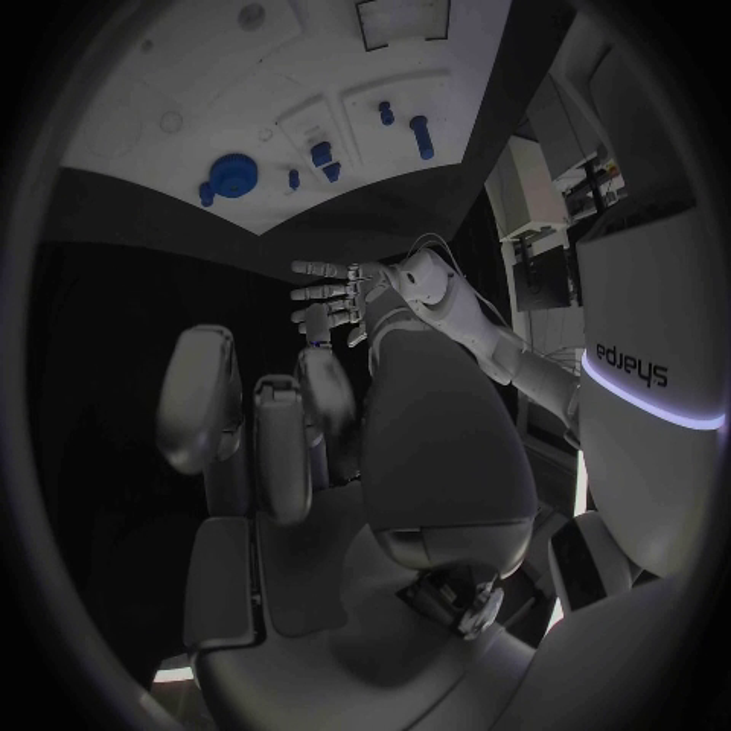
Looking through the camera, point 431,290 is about 35.2 centimetres away.
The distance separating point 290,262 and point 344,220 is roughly 21.0 centimetres.
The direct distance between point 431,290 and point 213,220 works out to 38.6 centimetres.
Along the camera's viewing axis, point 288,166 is 20.7 centimetres out.
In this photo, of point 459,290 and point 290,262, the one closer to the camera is point 459,290.
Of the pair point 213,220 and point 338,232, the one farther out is point 338,232.
